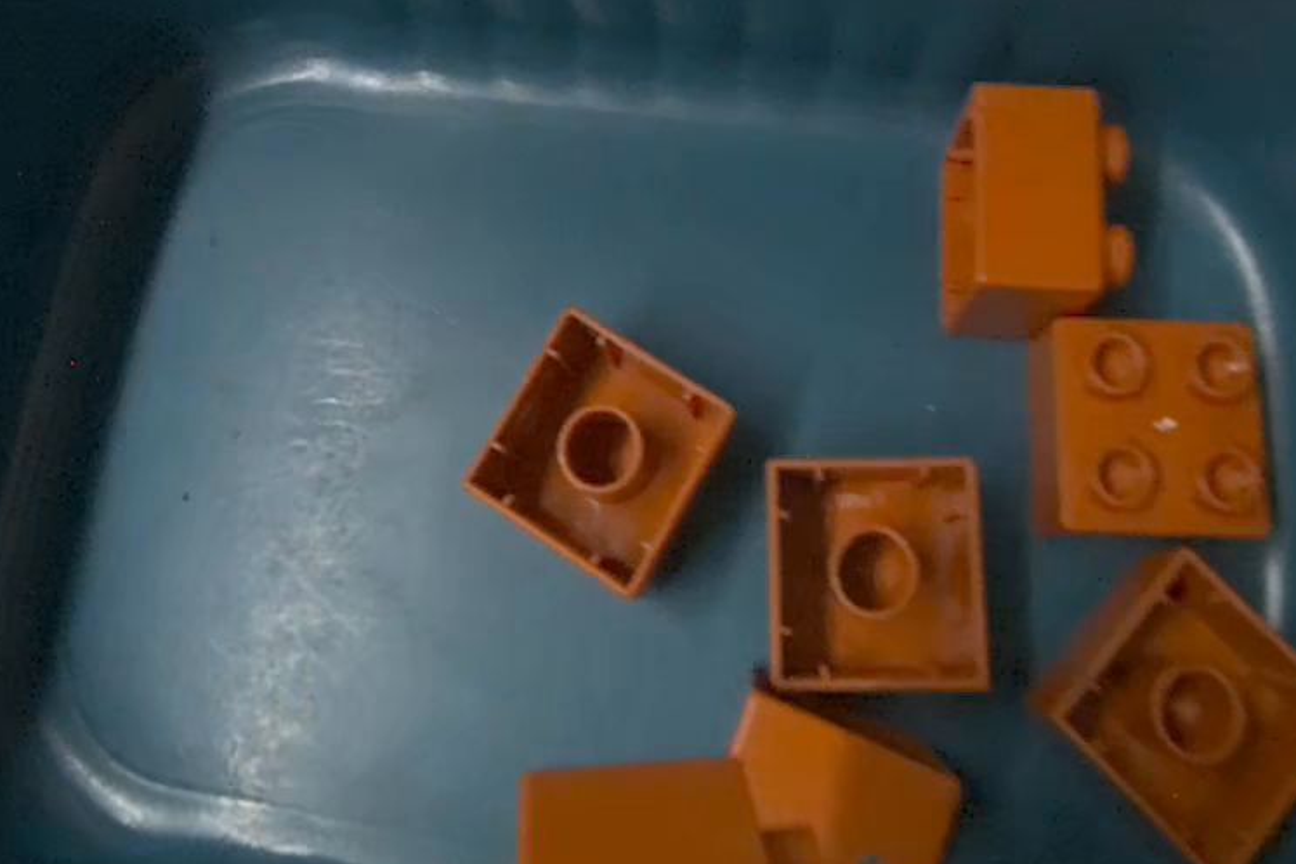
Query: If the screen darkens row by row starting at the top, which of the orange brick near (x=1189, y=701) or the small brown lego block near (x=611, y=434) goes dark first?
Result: the small brown lego block
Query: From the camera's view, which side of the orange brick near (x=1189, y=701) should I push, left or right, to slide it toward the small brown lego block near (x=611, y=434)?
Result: right
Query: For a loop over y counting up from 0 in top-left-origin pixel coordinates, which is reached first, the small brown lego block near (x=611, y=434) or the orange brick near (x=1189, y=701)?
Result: the small brown lego block
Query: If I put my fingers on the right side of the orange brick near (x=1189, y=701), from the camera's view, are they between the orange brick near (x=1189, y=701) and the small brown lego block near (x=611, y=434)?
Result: no
